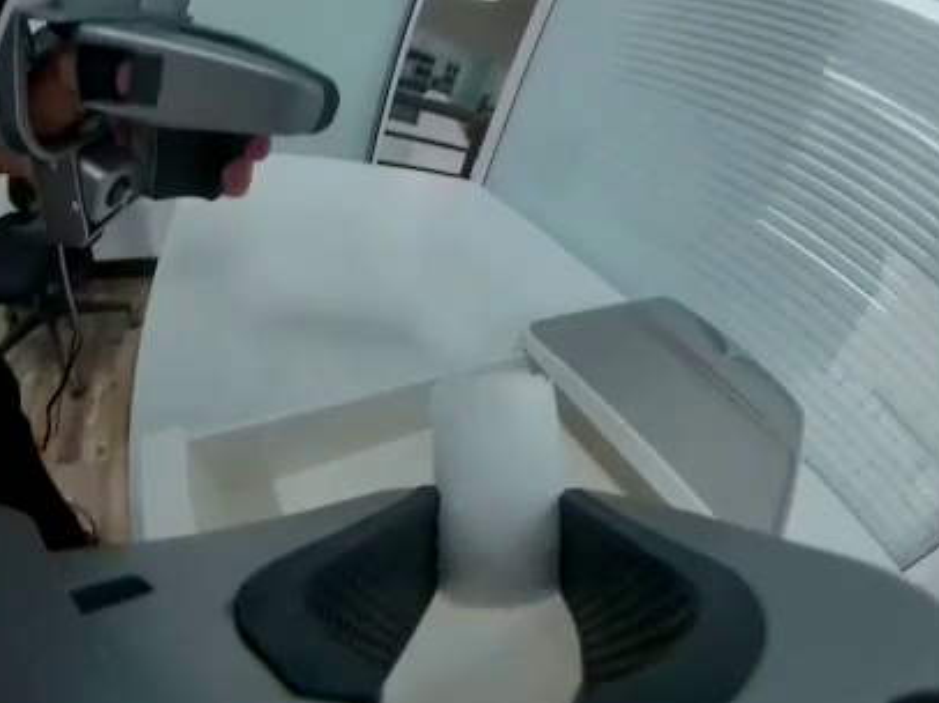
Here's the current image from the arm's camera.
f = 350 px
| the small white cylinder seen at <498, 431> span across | 3.5 cm |
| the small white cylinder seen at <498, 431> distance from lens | 9.4 cm |
